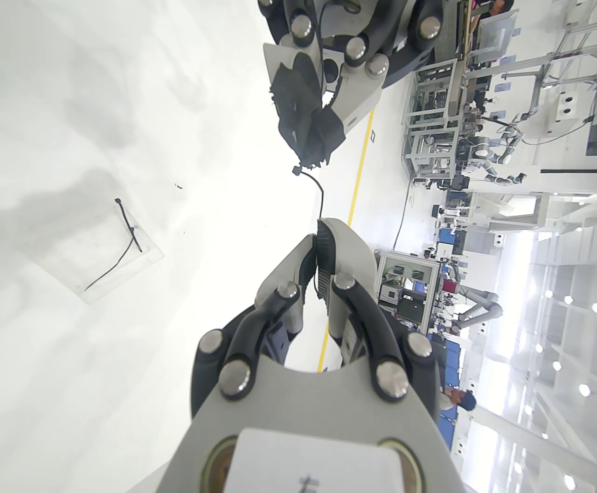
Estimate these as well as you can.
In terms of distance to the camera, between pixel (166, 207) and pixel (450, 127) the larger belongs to pixel (450, 127).
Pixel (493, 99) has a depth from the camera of 397 cm.
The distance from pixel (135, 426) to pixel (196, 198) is 39 cm.
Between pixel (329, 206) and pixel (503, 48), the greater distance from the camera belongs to pixel (503, 48).
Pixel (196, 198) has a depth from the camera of 37 cm.
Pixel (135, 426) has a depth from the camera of 34 cm.
